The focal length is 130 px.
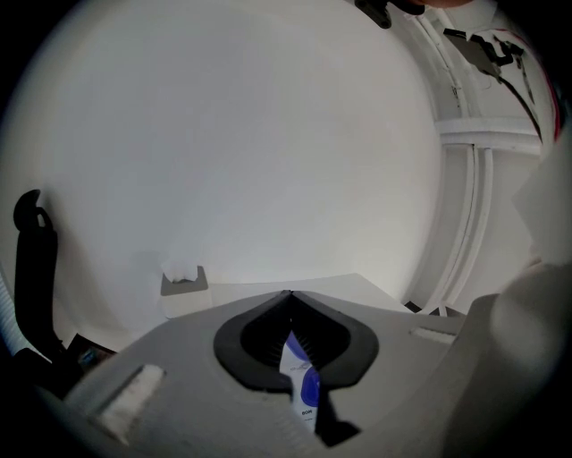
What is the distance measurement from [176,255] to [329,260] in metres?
0.541

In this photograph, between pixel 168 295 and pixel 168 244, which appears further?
pixel 168 244

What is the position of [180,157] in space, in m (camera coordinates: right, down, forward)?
(-0.273, -0.178, 0.272)

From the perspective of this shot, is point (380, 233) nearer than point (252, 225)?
No

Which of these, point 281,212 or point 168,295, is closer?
point 168,295

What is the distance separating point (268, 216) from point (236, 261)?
176 mm

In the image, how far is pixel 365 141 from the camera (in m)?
0.437

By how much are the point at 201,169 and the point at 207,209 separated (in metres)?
0.108

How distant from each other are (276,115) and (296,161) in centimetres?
14.6

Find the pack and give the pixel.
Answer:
(304, 385)

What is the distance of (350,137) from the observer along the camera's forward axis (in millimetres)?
412

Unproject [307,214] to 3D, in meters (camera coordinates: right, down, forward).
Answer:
(0.068, -0.042, 0.438)

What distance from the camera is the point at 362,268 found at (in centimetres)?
62.9

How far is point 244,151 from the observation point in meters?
0.324

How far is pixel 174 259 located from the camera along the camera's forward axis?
0.832 ft

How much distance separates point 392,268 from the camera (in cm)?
77.3

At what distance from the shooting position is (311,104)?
0.337m

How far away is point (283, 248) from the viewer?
1.458 feet
